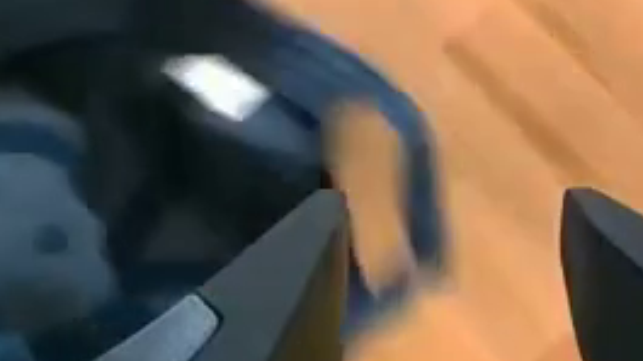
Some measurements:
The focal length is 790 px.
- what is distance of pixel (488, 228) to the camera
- 36.5 centimetres
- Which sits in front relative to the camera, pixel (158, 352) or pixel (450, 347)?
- Pixel (158, 352)
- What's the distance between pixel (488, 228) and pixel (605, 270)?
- 27.8 centimetres
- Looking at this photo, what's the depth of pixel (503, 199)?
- 36.4 centimetres
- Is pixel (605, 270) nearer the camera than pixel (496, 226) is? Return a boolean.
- True
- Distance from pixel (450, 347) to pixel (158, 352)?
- 31.7 centimetres
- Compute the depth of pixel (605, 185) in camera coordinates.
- 35.6 centimetres
